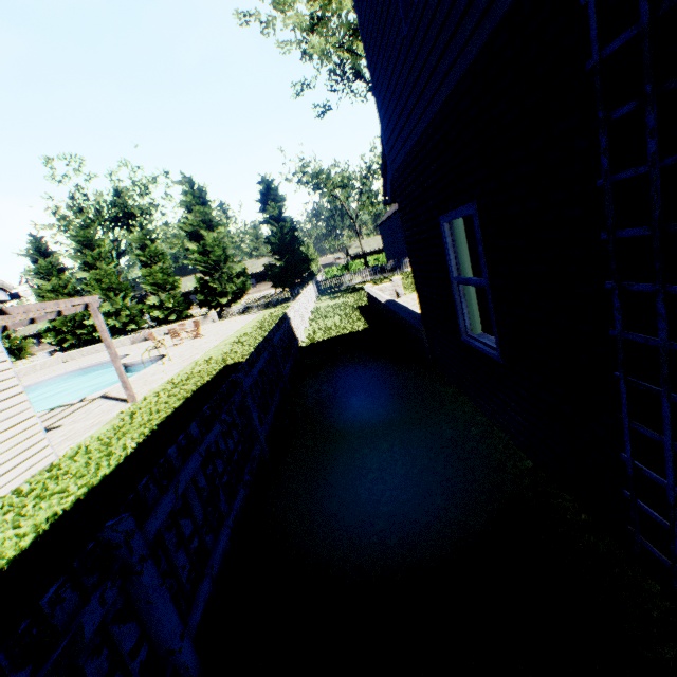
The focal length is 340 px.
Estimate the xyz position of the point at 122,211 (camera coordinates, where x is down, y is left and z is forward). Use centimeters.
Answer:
(-1717, 2914, 4559)

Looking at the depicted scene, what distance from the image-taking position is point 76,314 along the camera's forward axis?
33.5 metres

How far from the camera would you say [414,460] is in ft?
12.7

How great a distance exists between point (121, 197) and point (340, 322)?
39507mm

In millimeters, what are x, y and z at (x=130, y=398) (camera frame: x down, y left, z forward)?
(1739, 6049, 9852)

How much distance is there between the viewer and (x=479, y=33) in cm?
240

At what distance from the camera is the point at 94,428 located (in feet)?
27.3

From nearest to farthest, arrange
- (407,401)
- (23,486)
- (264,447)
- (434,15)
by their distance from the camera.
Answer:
(434,15) < (264,447) < (407,401) < (23,486)

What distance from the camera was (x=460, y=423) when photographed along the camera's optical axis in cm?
428

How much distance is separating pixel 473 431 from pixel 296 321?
29.4 feet

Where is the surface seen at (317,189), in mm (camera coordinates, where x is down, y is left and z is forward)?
(-23229, 3224, 52906)

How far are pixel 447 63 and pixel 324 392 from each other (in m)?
5.32

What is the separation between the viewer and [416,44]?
350 cm

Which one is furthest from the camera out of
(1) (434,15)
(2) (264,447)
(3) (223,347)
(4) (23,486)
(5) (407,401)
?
(3) (223,347)

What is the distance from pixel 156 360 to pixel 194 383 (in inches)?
420

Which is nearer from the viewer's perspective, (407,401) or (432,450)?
(432,450)

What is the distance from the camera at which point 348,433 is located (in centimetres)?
482

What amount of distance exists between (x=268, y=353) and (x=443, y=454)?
3.92m

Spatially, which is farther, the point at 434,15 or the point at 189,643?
the point at 434,15

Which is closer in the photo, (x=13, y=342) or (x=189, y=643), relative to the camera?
(x=189, y=643)

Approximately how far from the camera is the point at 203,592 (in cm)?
259

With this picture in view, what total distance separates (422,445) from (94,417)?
951 cm

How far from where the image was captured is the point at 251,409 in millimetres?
4598
